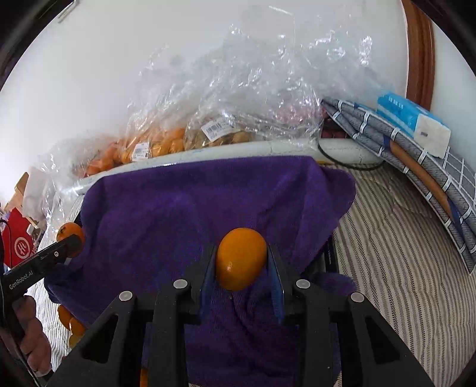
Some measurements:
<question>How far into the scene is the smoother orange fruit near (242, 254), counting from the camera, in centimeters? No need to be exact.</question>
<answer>10cm</answer>
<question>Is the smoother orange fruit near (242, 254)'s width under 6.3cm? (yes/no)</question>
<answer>yes</answer>
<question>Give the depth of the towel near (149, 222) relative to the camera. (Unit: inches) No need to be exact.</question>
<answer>8in</answer>
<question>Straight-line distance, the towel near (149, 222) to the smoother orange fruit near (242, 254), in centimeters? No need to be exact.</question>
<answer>15cm</answer>
